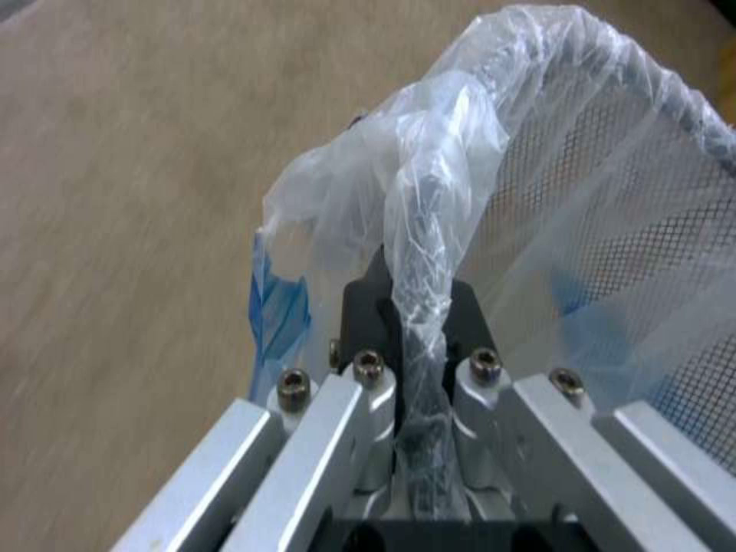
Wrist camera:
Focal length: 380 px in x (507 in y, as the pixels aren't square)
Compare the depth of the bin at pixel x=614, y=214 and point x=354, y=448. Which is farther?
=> The bin at pixel x=614, y=214.
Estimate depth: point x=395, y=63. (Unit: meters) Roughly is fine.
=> 0.64 meters.
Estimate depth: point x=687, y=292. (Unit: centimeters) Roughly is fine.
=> 19 centimeters.
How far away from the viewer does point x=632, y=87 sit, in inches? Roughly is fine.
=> 6 inches.
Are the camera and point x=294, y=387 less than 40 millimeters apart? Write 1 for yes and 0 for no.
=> 0
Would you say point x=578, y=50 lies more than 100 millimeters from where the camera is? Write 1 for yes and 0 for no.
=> 1
